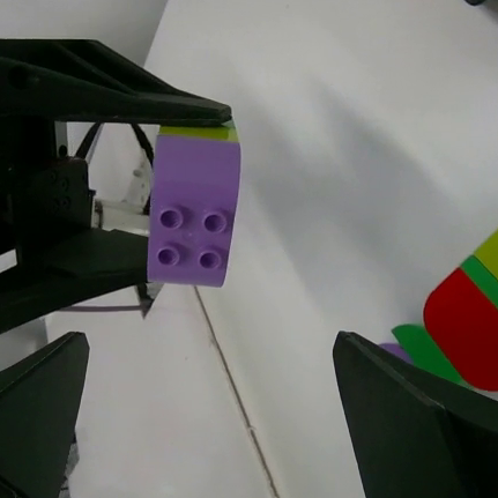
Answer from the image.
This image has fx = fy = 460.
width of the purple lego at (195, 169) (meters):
0.031
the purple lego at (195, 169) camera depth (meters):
0.165
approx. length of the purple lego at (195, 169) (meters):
0.057
